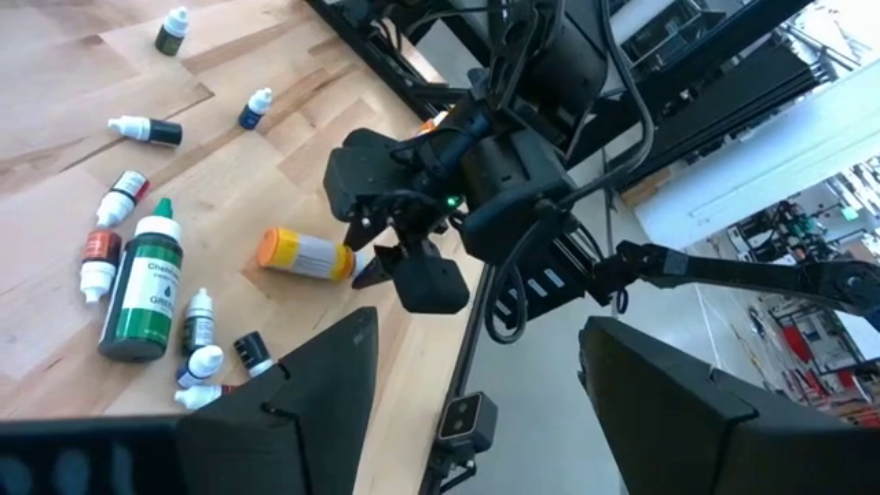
- Give the lateral move that would center the gripper on the green bottle located at [135, 332]. Give it in millimeters. Tell me briefly.
- Should be 192 millimeters to the left.
- What advance is still needed to bring the fingertips level with the green bottle located at [135, 332]? Give it in millimeters. Tell me briefly.
- Around 131 millimeters to go.
- My camera shows the green bottle located at [135, 332]; should I move up or down in this frame to point straight at it? Tell me briefly.
- I'd say down.
